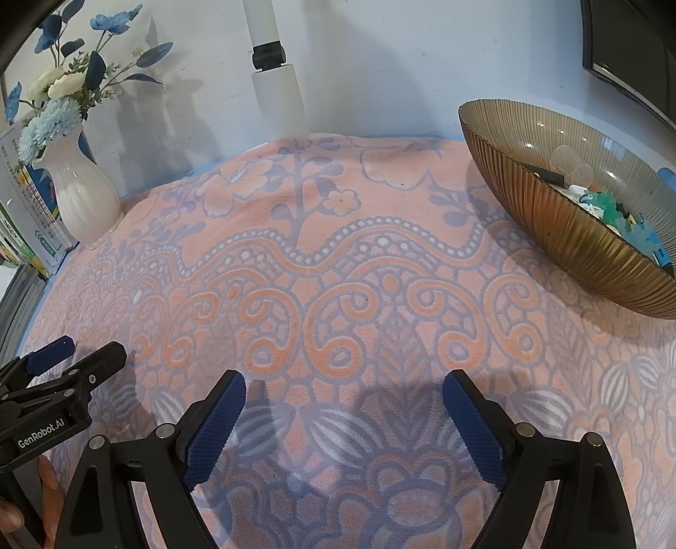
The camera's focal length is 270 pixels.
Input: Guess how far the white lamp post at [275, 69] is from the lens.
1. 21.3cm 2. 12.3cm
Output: 1.
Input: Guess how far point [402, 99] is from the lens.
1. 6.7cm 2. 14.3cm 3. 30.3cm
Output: 3.
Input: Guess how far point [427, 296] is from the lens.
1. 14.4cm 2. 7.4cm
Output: 1.
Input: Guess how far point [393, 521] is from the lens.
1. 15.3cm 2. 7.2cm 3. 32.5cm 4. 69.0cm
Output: 2.
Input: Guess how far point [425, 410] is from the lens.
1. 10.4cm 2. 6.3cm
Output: 1.
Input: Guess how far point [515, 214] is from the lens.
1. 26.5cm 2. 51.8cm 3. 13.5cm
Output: 3.
